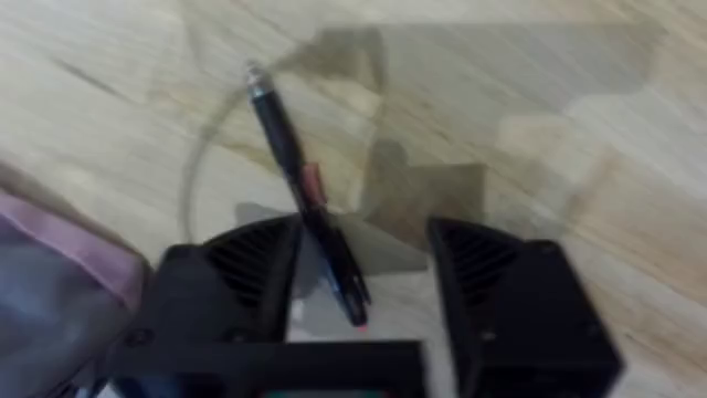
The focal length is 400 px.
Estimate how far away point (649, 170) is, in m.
0.198
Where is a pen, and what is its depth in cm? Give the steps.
Position in the image: (345, 276)
Edge pixels: (251, 62), (364, 322)
Size in the image = √((364 - 251)² + (322 - 62)²) = 283 px
Physical size ≈ 14.3 cm
Distance from the camera = focal length · physical size / size in the image = 400 · 14.3 / 283 = 20.2 cm
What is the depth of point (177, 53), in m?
0.187
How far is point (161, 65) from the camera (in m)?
0.188
